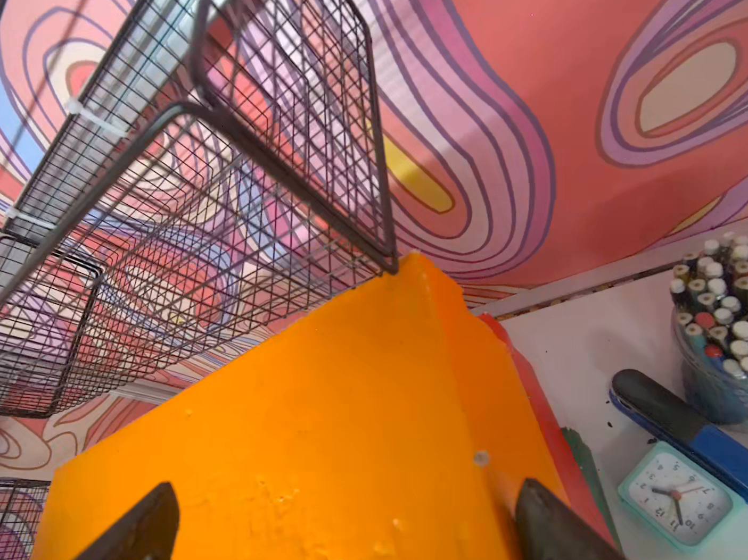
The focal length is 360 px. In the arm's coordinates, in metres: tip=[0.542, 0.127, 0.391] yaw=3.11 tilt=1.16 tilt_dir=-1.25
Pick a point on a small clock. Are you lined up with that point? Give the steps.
Small clock: pixel (680, 500)
Spot straight below the gripper: (394, 508)
Gap right in the image ~ 0.075 m
Gap up in the image ~ 0.023 m
Image right, in the arm's axes = (cos(yaw), sin(yaw)) = (cos(3.11), sin(3.11)) = (-1.000, 0.032)
Image up, in the arm's axes = (-sin(yaw), cos(yaw)) = (-0.032, -1.000)
Move = gap right * image right + gap up * image up = 0.075 * (-1.000, 0.032) + 0.023 * (-0.032, -1.000) = (-0.076, -0.021) m
Goal = tip + move = (0.542, 0.127) + (-0.076, -0.021) = (0.466, 0.106) m
Length of the move = sqrt((-0.076)**2 + (-0.021)**2) = 0.079 m
Lined up (within 0.02 m)? 0.079 >= 0.02, so no
